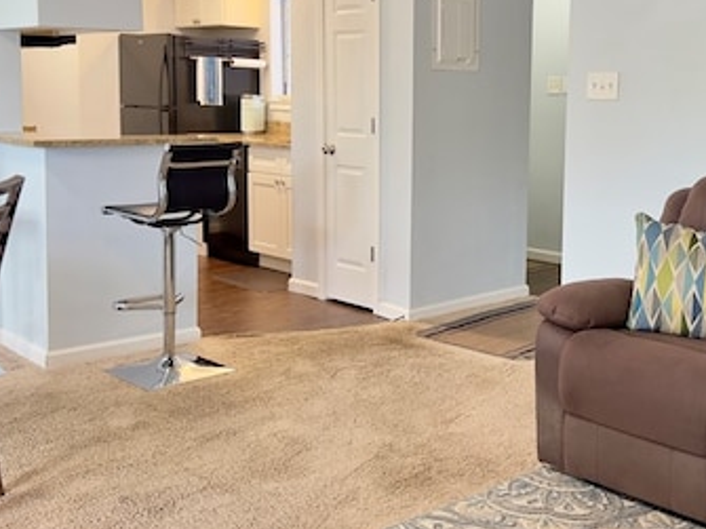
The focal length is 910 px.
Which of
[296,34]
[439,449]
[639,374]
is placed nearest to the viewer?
[639,374]

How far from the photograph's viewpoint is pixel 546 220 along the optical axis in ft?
22.2

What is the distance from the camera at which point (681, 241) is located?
9.66 ft

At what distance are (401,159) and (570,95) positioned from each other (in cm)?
118

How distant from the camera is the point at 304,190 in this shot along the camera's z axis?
562 cm

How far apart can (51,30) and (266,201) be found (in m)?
2.22

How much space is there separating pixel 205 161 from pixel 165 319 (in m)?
0.77

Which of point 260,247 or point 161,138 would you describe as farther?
point 260,247

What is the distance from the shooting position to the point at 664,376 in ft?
8.57

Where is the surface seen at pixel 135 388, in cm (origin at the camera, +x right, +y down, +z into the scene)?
(-88, 51, 399)

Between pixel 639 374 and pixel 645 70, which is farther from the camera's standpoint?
pixel 645 70

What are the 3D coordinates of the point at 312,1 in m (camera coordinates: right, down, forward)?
(-0.24, -1.56, 5.38)

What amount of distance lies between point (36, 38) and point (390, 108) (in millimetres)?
1833

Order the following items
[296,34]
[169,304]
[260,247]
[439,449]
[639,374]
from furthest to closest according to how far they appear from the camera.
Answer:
[260,247] → [296,34] → [169,304] → [439,449] → [639,374]

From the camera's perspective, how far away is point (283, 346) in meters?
4.58

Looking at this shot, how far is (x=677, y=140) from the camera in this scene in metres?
3.67

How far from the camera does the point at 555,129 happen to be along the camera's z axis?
654cm

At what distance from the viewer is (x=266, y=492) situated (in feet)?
9.84

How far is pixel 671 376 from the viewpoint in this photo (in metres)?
2.60

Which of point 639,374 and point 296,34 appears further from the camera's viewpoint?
point 296,34

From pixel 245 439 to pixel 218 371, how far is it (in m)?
0.79

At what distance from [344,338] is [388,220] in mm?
777

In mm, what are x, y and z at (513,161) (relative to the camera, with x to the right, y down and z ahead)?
(969, -624, 5426)
